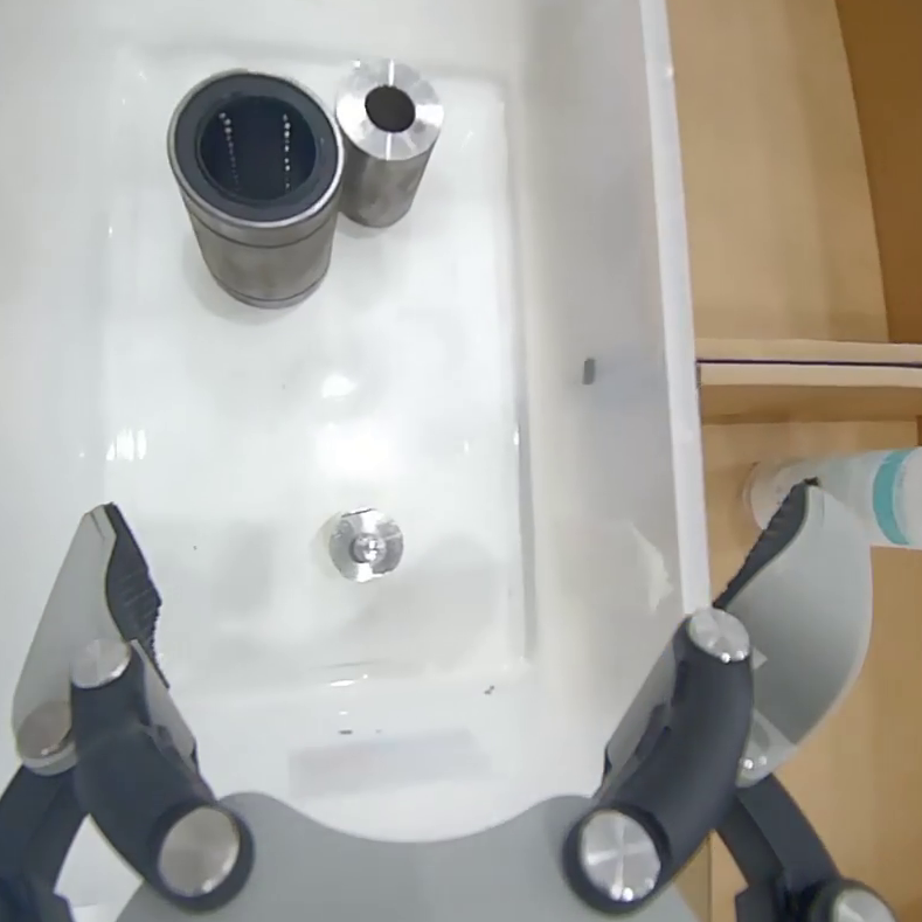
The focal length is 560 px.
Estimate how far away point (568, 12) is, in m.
0.207
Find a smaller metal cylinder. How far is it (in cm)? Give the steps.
Pixel: (388, 112)
Edges: (354, 220), (405, 66)
Size in pixels = sqrt((405 - 354)**2 + (220 - 66)**2) = 162 px
True size ~ 5.9 cm
Distance = focal length * true size / size in pixels = 560 * 5.9 / 162 = 20.4 cm
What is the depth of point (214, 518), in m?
0.221
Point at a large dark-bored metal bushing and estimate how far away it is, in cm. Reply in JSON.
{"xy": [252, 146], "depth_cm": 18.4}
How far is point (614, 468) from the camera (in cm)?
19.2
